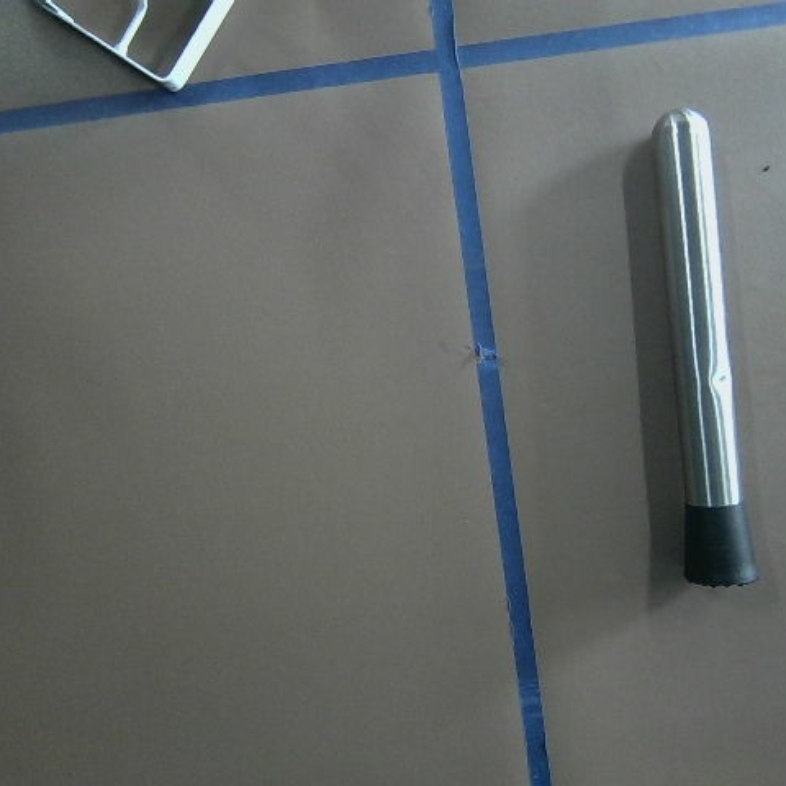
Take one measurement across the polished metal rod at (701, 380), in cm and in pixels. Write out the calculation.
Physical span ≈ 20.7 cm
Edge pixels: (672, 112), (723, 584)
Span in the image = sqrt((723 - 672)^2 + (584 - 112)^2) = 475 px
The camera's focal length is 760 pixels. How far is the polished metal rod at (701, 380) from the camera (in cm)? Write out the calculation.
Distance = focal length * physical span / span in the image = 760 * 20.7 / 475 = 33.1 cm
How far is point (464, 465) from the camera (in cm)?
35.5
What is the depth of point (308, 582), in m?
0.359
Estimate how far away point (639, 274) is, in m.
0.348
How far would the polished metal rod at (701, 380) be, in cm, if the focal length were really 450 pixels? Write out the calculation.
Distance = focal length * physical span / span in the image = 450 * 20.7 / 475 = 19.6 cm
